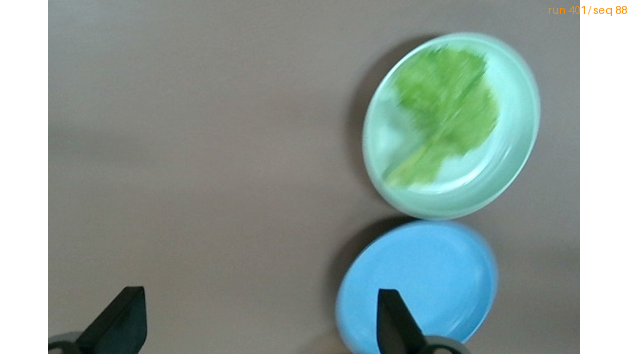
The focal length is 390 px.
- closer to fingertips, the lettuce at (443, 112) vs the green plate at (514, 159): lettuce
